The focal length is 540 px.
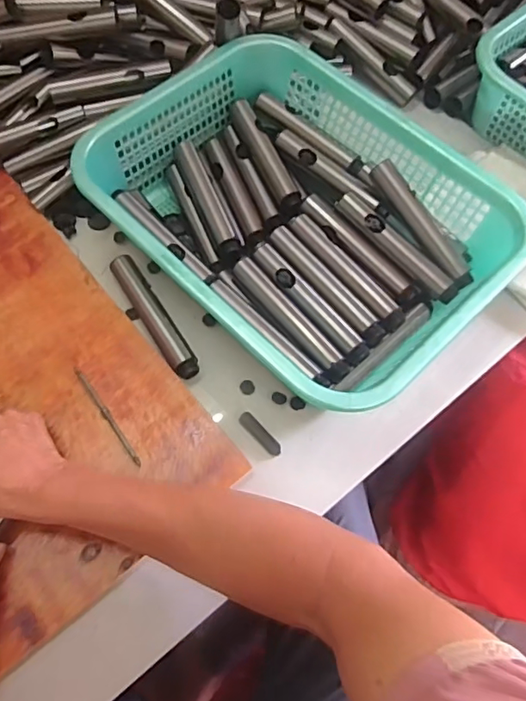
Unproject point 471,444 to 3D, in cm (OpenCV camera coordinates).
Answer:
(28.3, 13.1, 75.9)

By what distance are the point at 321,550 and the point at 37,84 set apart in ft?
1.988

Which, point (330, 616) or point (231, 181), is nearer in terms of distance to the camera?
point (330, 616)

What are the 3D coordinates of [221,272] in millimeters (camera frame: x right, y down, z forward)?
(-44, -79, 559)

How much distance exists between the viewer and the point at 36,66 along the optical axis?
646mm

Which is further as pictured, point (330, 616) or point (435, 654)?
point (330, 616)

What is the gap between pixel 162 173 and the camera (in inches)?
24.38

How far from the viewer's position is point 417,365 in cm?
44.8

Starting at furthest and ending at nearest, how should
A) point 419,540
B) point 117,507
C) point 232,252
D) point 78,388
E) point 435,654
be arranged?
1. point 419,540
2. point 232,252
3. point 78,388
4. point 117,507
5. point 435,654

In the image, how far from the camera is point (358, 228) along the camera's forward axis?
1.867 feet

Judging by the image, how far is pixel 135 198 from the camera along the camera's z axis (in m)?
0.568

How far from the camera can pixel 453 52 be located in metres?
0.761

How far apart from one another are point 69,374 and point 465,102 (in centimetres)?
58.2

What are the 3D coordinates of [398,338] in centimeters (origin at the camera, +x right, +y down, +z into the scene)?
(13.1, -1.1, 54.2)

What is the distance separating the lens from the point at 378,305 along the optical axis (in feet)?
1.740

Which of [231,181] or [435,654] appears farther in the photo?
[231,181]

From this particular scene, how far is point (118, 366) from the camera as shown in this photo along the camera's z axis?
51.5cm

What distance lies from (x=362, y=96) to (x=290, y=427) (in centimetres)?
35.5

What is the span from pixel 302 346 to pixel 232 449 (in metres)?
0.117

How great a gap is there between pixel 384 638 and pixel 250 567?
0.102 m

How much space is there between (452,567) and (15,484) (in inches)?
25.36

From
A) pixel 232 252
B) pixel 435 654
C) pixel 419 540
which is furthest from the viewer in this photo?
pixel 419 540

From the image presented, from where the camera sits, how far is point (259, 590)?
0.362m
